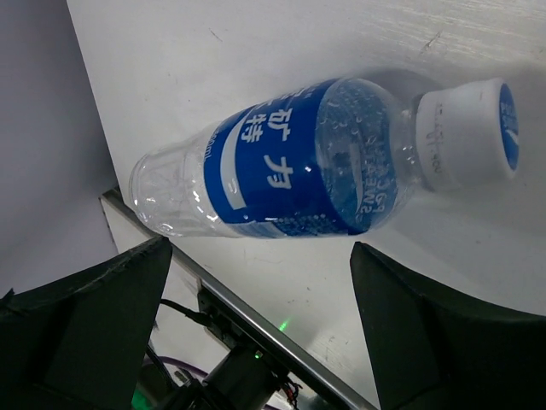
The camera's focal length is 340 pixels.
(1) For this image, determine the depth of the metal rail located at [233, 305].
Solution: That's 355 millimetres.
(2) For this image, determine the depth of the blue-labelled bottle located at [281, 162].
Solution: That's 118 millimetres.
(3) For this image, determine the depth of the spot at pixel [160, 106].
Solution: That's 258 millimetres.
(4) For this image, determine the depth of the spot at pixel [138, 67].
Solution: That's 250 millimetres.
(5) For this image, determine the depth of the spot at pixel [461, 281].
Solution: That's 164 millimetres.
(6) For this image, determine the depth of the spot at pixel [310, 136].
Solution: That's 111 millimetres.
